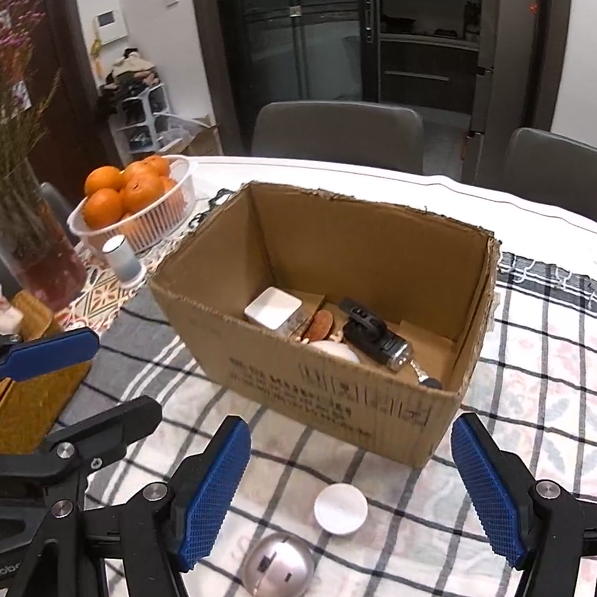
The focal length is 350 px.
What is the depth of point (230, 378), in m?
0.303
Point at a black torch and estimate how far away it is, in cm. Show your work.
Pixel: (377, 339)
Edge pixels: (347, 318), (407, 363)
Size in the image = sqrt((407 - 347)^2 + (363 - 318)^2) = 75 px
Actual size ≈ 7.2 cm
Depth = focal length * actual size / size in the image = 350 * 7.2 / 75 = 33.6 cm
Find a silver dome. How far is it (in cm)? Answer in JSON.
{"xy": [279, 567], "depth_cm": 21.3}
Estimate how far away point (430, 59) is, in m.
2.370
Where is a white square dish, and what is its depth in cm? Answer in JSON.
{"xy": [273, 307], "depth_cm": 35.9}
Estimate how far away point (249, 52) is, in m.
1.260
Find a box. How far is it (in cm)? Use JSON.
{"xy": [339, 329], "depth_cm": 37.0}
